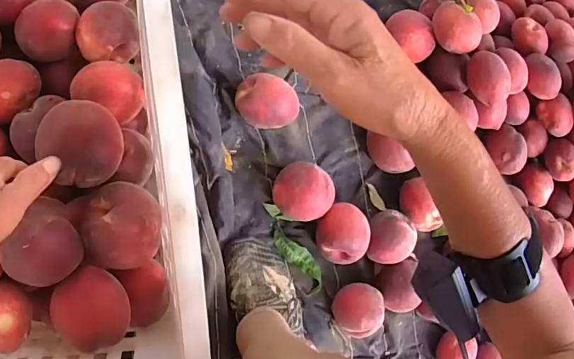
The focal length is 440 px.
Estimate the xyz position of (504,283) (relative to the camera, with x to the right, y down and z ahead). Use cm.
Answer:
(15.2, 5.7, 26.4)

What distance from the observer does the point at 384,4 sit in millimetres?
676

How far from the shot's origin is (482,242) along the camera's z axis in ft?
0.867

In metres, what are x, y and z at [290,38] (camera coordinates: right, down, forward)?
(0.006, -0.075, 0.228)

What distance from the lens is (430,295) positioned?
0.278 meters

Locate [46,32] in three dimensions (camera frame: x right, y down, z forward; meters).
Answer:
(-0.232, -0.167, 0.389)

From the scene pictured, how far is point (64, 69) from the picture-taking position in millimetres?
433

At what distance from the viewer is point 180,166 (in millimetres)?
264

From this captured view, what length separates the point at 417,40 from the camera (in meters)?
0.624

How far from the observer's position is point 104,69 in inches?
15.68

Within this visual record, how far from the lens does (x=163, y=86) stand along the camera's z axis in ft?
0.864

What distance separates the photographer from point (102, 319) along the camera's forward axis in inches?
13.59
